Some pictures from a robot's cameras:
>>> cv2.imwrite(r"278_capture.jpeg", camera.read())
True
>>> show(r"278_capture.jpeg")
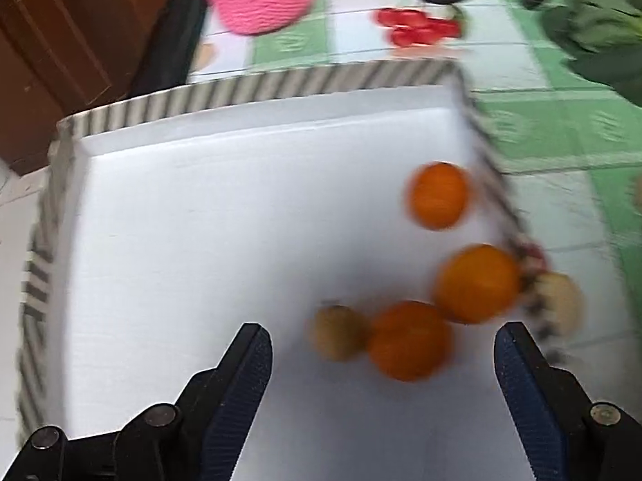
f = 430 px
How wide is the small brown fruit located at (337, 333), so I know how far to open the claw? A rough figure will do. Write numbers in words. twenty-three millimetres
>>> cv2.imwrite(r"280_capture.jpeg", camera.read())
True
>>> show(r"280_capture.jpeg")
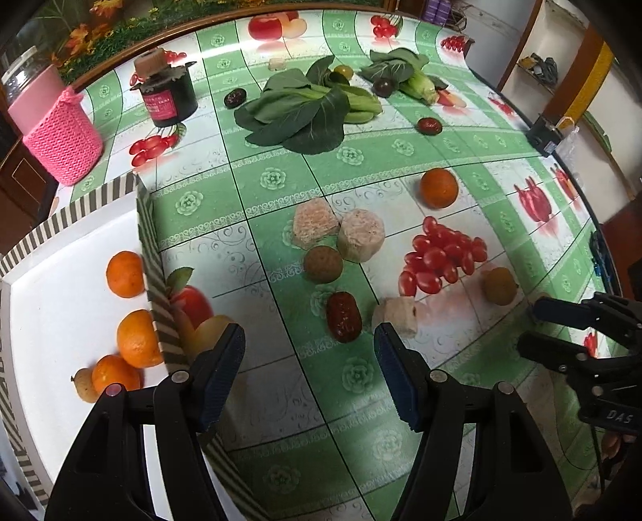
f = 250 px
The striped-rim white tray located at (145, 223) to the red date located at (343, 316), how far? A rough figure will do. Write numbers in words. one hundred thirty-four millimetres
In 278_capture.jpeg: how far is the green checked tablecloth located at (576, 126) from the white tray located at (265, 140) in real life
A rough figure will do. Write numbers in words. one hundred eighty-two millimetres
